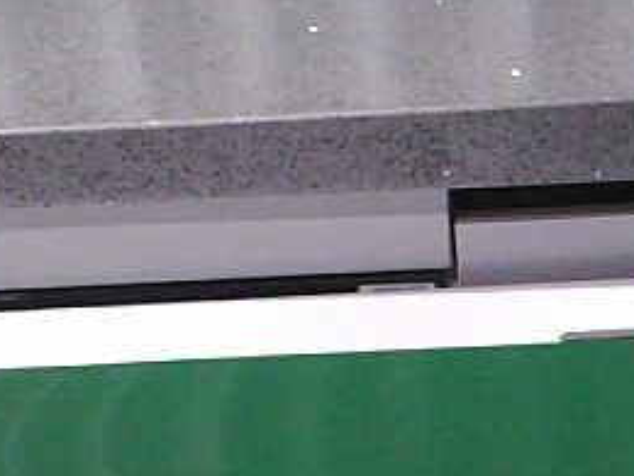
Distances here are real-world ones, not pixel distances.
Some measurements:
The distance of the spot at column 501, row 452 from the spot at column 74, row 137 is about 302mm.
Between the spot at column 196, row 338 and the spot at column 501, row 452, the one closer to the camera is the spot at column 501, row 452.
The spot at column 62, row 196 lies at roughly 574mm from the camera.
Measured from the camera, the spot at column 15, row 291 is 620mm away.
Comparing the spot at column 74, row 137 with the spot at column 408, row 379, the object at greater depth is the spot at column 74, row 137.
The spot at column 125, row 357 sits 551mm from the camera.
